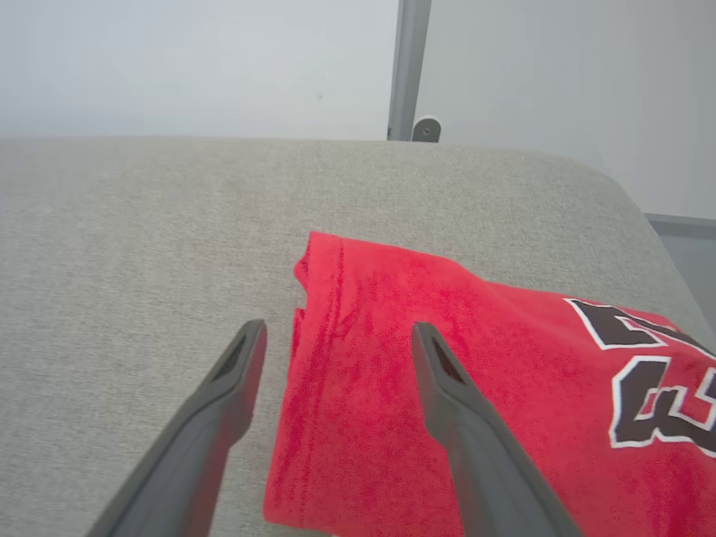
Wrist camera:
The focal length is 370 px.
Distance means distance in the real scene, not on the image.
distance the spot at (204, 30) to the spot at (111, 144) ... 8.9 inches.
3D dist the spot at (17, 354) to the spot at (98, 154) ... 8.6 inches.
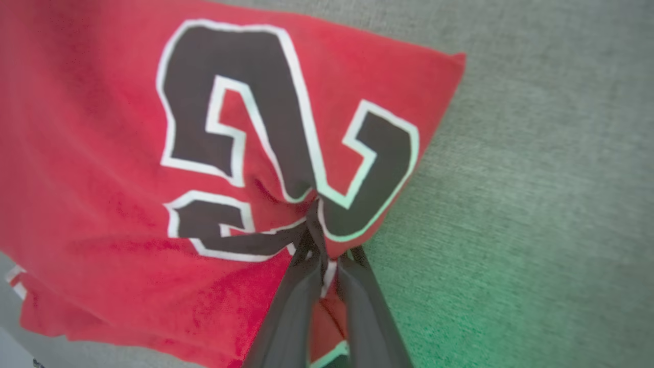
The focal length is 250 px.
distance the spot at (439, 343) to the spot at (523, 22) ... 4.8 inches.
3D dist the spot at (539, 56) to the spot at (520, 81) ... 0.5 inches.
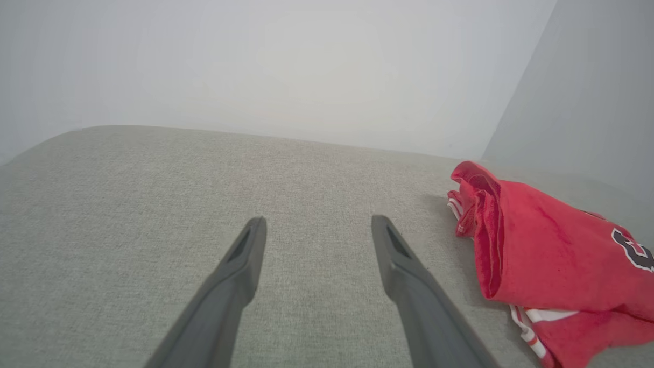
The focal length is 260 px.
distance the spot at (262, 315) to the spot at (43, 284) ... 6.6 inches.
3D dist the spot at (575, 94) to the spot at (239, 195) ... 31.5 inches.
